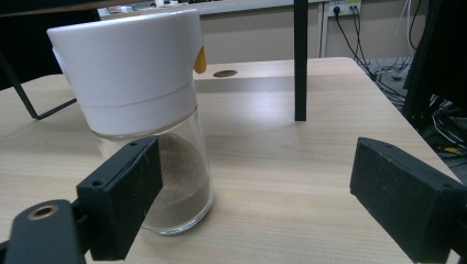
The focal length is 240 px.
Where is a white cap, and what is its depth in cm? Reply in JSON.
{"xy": [127, 57], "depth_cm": 9.3}
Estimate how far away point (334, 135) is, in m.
0.233
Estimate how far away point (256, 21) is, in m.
1.431
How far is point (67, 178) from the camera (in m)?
0.218
